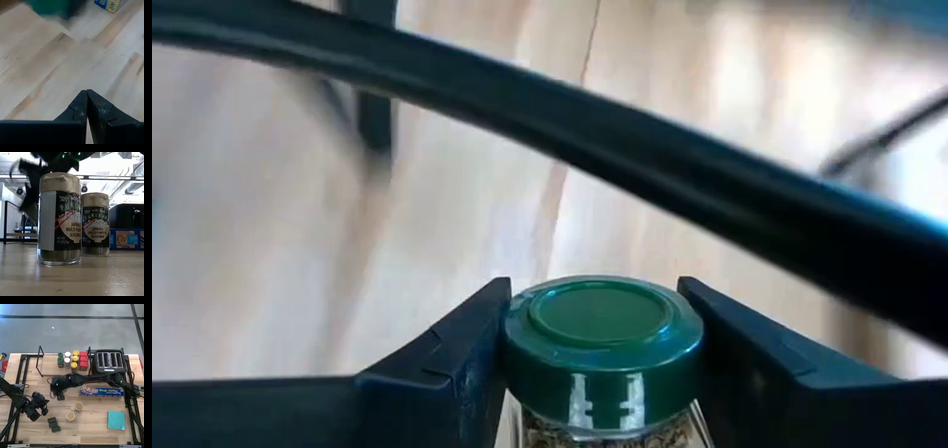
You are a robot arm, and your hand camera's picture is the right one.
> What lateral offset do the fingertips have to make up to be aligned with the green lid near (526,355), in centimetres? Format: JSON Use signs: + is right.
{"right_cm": -1.6}
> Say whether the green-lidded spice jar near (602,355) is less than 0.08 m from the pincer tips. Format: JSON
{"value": true}
